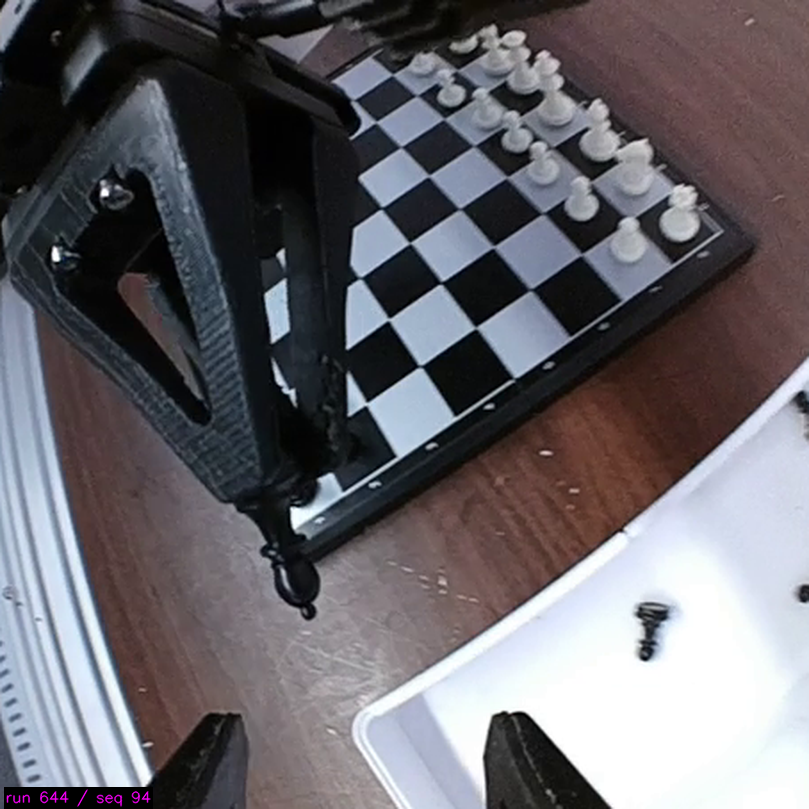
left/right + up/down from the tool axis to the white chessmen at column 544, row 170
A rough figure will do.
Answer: Right 9 cm / up 9 cm.
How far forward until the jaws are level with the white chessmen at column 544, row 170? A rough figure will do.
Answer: 25 cm.
